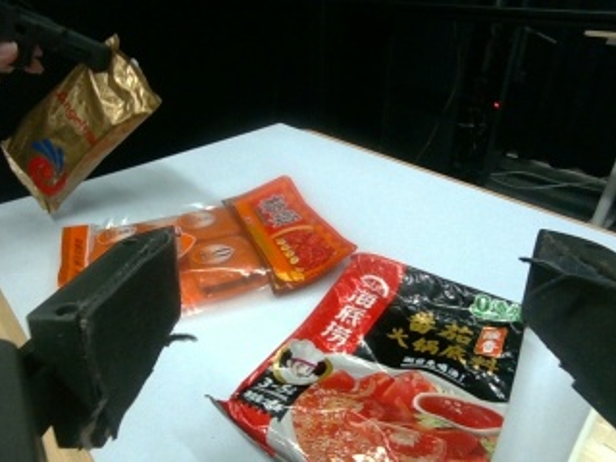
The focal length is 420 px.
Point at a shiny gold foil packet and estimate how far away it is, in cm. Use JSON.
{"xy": [77, 122], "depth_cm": 43.5}
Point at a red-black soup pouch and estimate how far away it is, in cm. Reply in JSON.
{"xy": [384, 376], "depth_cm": 27.0}
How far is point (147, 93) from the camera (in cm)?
42.9
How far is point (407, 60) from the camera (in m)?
1.499
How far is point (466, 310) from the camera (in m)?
0.324
